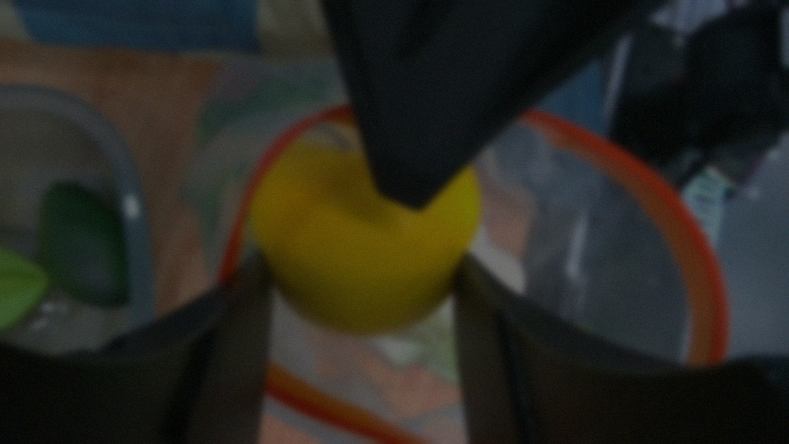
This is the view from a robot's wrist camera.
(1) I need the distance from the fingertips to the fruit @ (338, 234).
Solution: Roughly 3.3 cm
